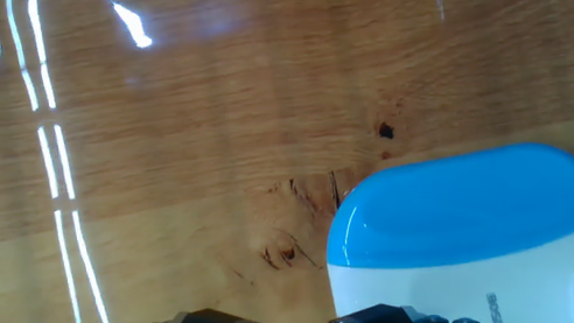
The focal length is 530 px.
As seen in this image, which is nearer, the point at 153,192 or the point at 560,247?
the point at 560,247

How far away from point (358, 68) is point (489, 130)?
83 millimetres

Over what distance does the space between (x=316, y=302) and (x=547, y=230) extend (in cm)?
12.8

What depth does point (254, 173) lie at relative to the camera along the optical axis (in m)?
0.303

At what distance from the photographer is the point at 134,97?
30.7 cm

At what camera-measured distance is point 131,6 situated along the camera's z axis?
0.311m

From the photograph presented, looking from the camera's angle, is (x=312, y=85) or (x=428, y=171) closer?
(x=428, y=171)

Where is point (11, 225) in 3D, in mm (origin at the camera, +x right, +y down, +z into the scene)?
(-155, 36, 303)

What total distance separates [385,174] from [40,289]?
0.202 m

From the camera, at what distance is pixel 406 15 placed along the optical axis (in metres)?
0.307

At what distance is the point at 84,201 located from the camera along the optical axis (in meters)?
0.303

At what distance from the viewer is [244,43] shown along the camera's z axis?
30.8 cm

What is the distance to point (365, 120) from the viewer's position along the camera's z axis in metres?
0.303

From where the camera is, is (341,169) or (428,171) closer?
(428,171)

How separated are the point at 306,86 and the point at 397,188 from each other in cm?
8.0

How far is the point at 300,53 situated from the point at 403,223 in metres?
0.115

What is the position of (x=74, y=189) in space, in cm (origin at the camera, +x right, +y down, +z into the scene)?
(-12.1, 1.6, 30.4)

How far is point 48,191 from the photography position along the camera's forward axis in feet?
0.998

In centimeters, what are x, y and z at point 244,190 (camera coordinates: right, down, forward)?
(-2.4, 1.7, 30.3)

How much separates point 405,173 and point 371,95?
0.178 ft

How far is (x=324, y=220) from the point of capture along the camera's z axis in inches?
11.83
